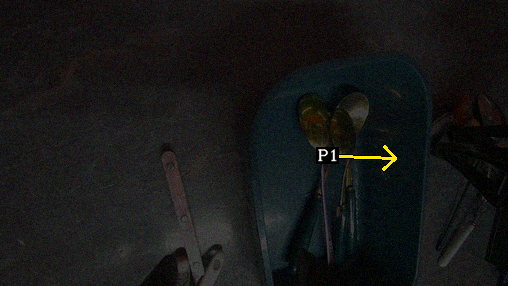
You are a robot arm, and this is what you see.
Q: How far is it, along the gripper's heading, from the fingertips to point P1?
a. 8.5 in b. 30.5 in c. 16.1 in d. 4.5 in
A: d
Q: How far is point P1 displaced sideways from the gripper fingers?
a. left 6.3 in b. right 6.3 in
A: b
